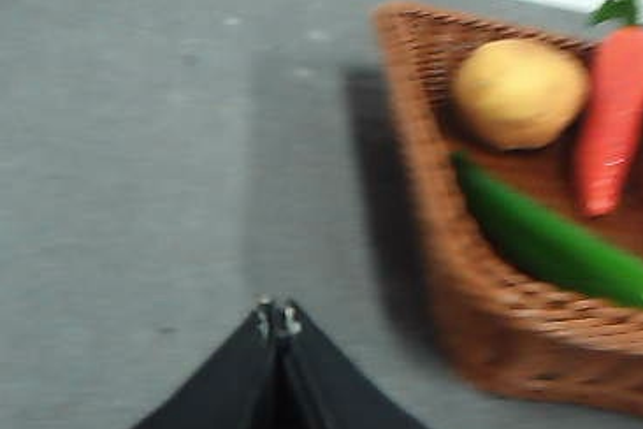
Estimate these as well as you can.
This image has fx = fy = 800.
1. Which direction in the picture, left or right, would the potato travel if it were pushed directly away from the gripper?
right
2. If your eyes travel down the frame, which of the pepper seen at <575, 252> or the potato is the final one they meet?
the pepper
